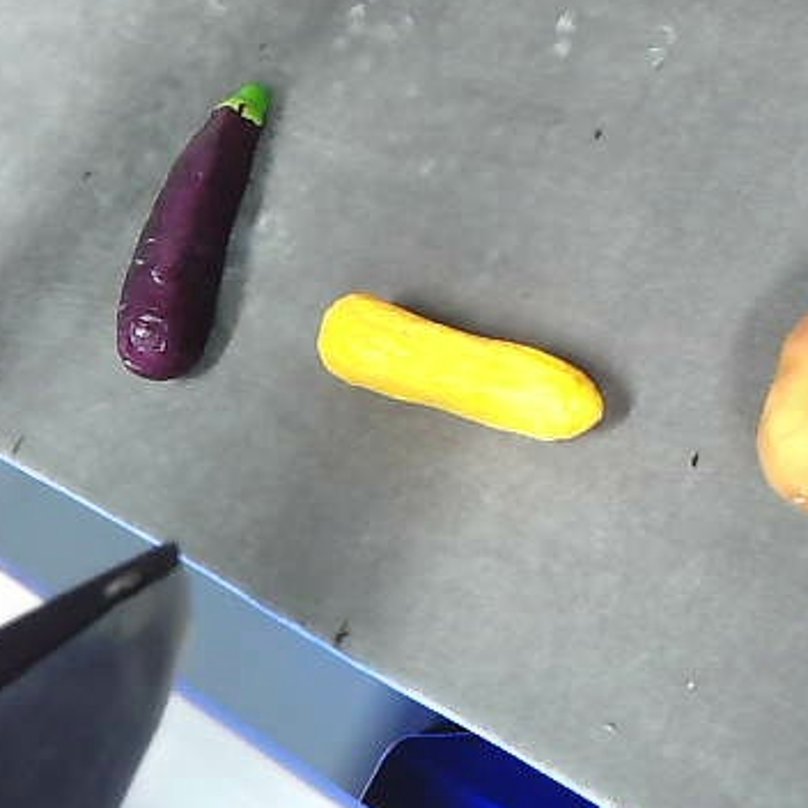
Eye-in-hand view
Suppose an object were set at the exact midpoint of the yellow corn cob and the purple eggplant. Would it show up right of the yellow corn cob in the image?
No

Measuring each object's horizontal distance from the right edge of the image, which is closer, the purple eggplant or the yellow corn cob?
The yellow corn cob

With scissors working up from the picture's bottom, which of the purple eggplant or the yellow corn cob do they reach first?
The yellow corn cob

